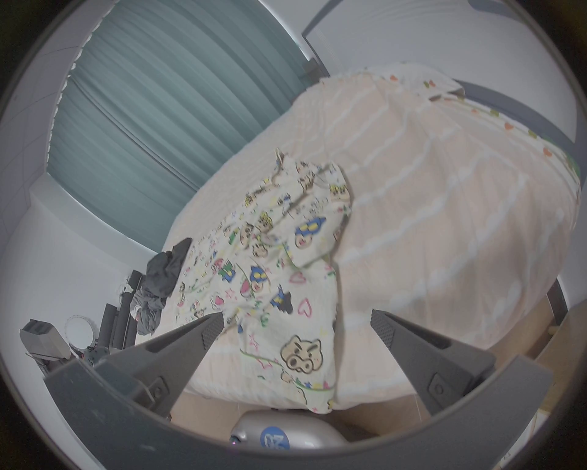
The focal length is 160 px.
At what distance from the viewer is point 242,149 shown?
1.15 metres

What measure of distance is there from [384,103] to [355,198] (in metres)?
0.25

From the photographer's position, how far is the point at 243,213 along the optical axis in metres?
0.45

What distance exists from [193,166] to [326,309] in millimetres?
1915

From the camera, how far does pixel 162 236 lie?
202.3 centimetres

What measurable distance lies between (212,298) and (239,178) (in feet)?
1.89

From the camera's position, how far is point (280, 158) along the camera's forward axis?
454 millimetres

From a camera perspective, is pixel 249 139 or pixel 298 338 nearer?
pixel 298 338

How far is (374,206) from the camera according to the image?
0.721 ft

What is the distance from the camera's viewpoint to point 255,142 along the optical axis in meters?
1.00

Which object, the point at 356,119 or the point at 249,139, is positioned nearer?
the point at 356,119

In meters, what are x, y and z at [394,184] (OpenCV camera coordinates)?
(0.158, -0.079, 0.214)

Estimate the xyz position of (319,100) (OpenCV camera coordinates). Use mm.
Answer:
(87, -449, 427)

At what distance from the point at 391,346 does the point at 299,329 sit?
128 mm

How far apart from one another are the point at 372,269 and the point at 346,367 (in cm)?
11.6

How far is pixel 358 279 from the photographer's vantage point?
18.2cm

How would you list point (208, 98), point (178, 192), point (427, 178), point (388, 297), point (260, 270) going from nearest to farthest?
1. point (388, 297)
2. point (427, 178)
3. point (260, 270)
4. point (208, 98)
5. point (178, 192)

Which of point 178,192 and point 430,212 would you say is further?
point 178,192

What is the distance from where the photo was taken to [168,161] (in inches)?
52.96

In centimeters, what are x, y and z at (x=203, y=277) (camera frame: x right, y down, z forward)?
(-25.5, 11.8, 40.4)

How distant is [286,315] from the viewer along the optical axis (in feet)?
0.65

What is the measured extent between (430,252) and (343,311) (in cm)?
12.3

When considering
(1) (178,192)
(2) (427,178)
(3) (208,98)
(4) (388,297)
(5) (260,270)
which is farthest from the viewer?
(1) (178,192)
